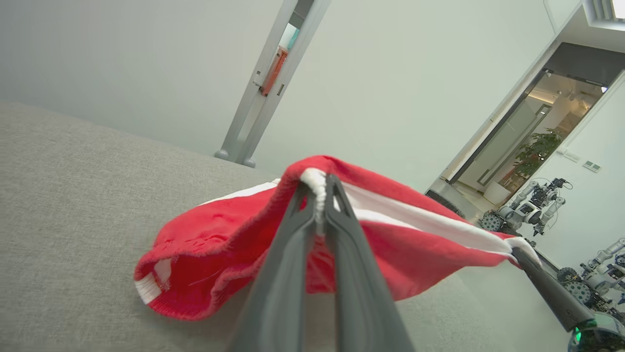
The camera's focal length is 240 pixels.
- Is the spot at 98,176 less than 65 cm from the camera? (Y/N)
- Y
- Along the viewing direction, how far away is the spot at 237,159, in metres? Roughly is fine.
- 0.77 m.
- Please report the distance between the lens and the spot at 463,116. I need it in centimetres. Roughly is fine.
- Looks like 108 cm.
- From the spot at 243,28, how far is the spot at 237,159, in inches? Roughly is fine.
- Looks like 15 in.
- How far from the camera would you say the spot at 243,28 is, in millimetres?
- The camera is 582 mm from the spot at 243,28.
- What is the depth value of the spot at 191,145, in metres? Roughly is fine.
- Estimated at 0.69 m.
